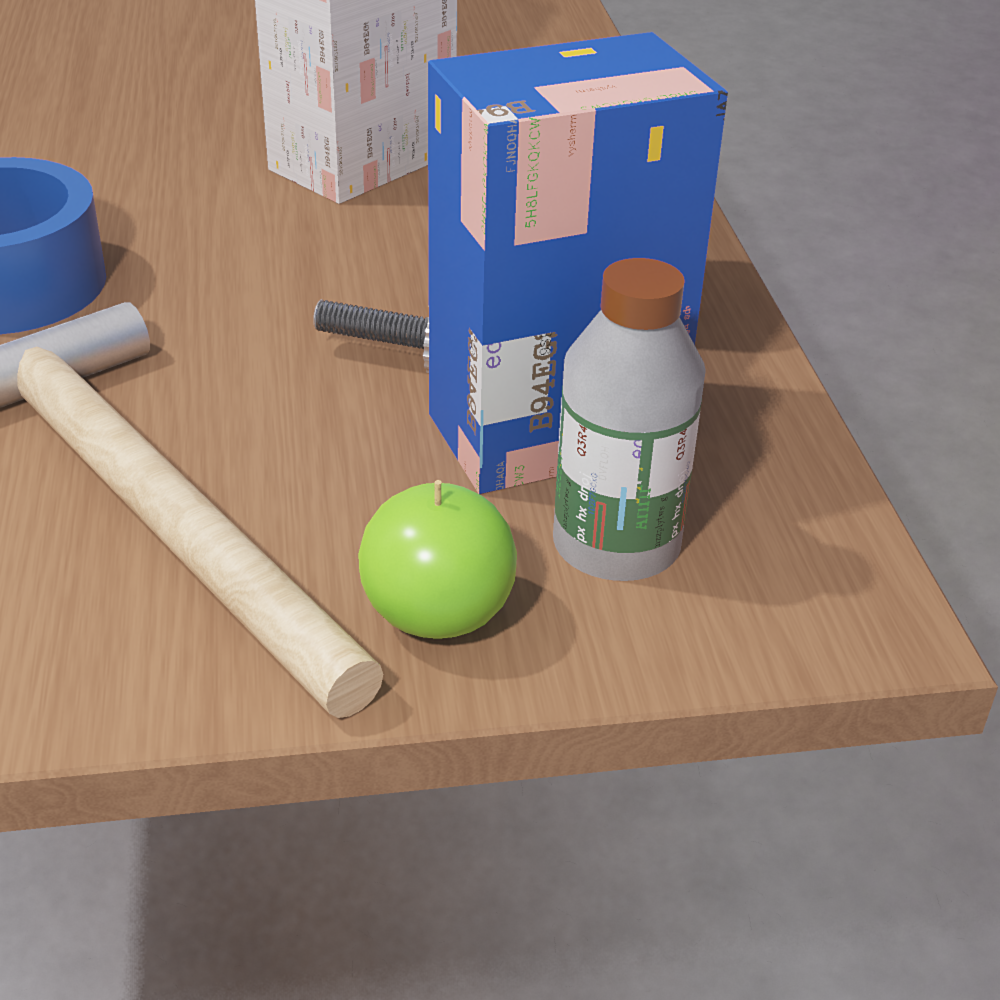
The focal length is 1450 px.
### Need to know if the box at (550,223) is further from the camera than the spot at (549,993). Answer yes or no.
No.

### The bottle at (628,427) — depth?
The image puts the bottle at (628,427) at a depth of 54.2 cm.

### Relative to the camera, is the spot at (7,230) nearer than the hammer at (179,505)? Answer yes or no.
No.

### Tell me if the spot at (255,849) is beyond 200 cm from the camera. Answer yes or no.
No.

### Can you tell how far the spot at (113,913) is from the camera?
The depth of the spot at (113,913) is 123.2 cm.

